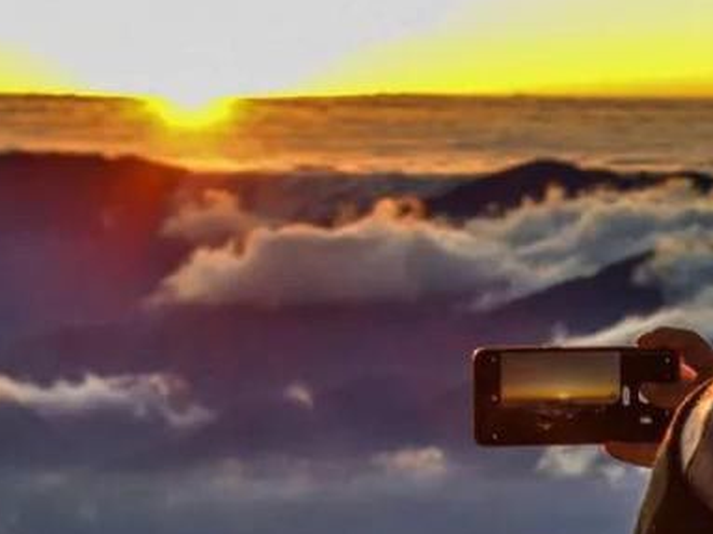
physical length of the smartphone held up located at (570, 395) (metres) ... 0.16
estimated width of the smartphone held up located at (570, 395) (metres) ... 0.07
